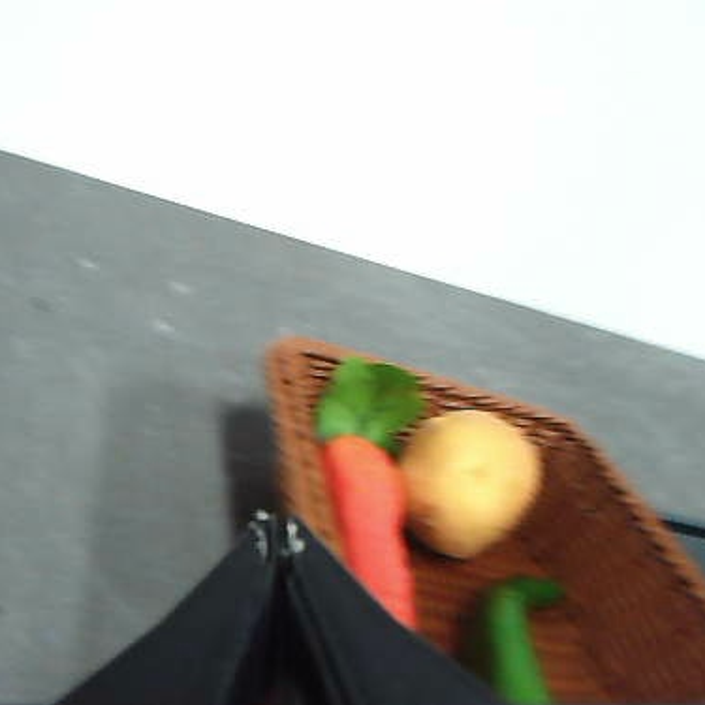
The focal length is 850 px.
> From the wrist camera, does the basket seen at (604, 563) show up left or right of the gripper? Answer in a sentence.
The lateral correction needed for the basket seen at (604, 563) is to the right.
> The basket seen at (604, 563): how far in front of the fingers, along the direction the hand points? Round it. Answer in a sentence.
For the fingertips to be even with the basket seen at (604, 563), the arm must advance 0.26 meters.
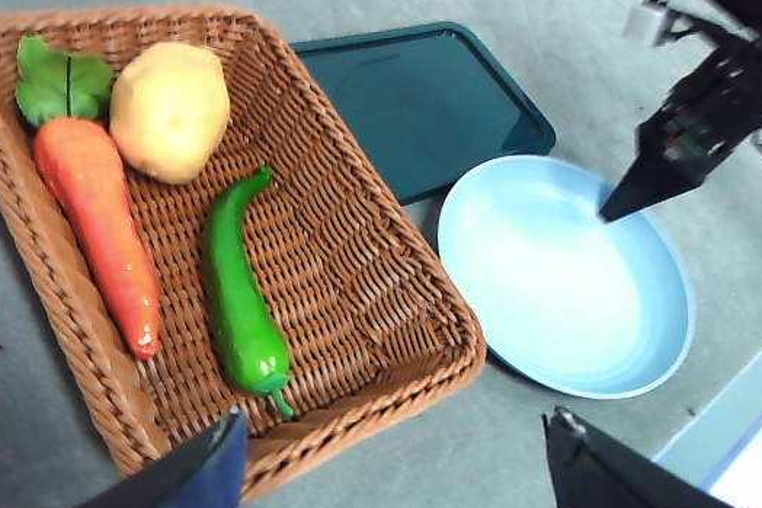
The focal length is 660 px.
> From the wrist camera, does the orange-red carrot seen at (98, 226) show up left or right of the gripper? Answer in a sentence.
The lateral correction needed for the orange-red carrot seen at (98, 226) is to the left.
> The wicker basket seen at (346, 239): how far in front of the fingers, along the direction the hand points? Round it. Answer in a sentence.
For the fingertips to be even with the wicker basket seen at (346, 239), the arm must advance 0.28 meters.
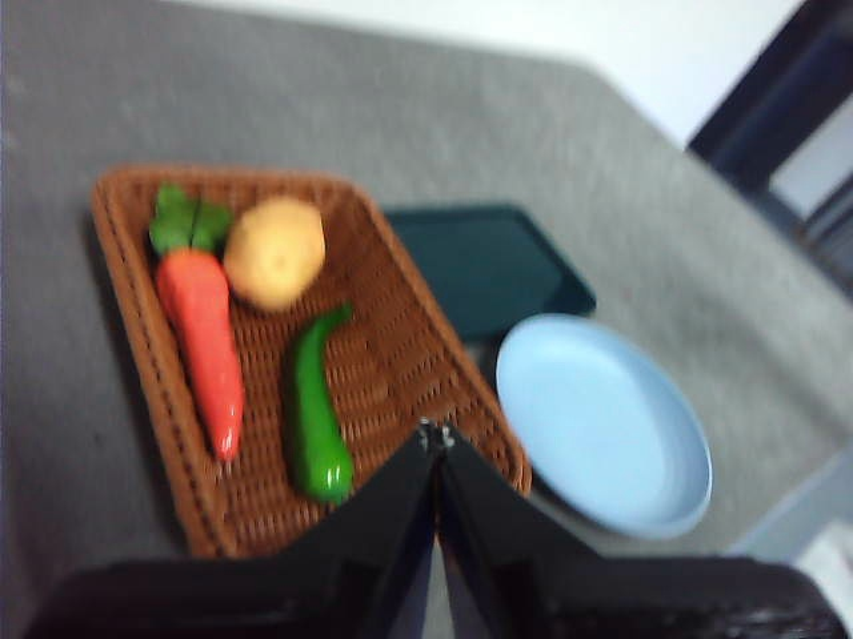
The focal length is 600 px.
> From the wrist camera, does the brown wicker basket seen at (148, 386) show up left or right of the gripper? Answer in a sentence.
The lateral correction needed for the brown wicker basket seen at (148, 386) is to the left.
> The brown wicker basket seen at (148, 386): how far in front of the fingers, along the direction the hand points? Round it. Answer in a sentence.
For the fingertips to be even with the brown wicker basket seen at (148, 386), the arm must advance 0.16 meters.
